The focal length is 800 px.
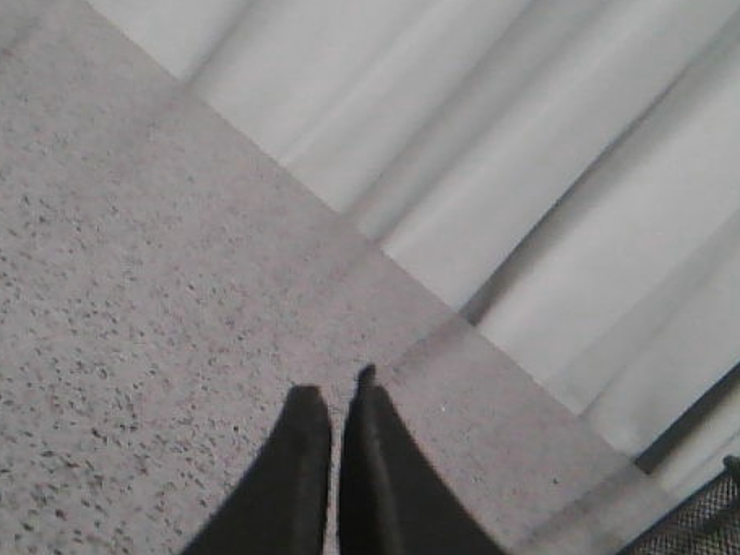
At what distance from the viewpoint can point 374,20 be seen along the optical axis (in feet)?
1.95

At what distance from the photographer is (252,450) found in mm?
295

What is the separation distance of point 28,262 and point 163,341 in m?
0.06

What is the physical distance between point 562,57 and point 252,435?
0.42 m

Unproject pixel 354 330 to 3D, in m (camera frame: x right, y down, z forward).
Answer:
(-0.009, 0.030, 0.467)

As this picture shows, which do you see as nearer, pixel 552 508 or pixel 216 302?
pixel 216 302

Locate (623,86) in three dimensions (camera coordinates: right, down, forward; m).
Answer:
(0.195, -0.147, 0.615)

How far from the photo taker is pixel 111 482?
0.23 m

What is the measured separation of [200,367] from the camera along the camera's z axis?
1.017 feet

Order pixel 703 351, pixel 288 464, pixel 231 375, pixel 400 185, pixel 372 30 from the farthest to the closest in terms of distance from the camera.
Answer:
pixel 703 351 → pixel 400 185 → pixel 372 30 → pixel 231 375 → pixel 288 464

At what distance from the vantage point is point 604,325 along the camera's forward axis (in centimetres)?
69.1

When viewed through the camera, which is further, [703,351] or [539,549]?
[703,351]

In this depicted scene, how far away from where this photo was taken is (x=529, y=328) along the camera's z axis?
0.69 m

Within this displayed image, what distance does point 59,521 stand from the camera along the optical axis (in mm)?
207

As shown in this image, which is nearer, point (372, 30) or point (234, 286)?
point (234, 286)

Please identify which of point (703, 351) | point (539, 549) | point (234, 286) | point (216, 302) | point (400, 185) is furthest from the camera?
point (703, 351)

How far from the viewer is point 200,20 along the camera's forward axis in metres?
0.56

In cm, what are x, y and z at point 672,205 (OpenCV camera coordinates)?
(24.1, -5.8, 64.7)

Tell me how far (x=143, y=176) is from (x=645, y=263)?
1.420 feet

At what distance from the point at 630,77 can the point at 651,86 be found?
0.03m

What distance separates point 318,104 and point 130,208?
10.96 inches

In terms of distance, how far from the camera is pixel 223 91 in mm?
615

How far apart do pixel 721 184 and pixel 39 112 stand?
50.8cm
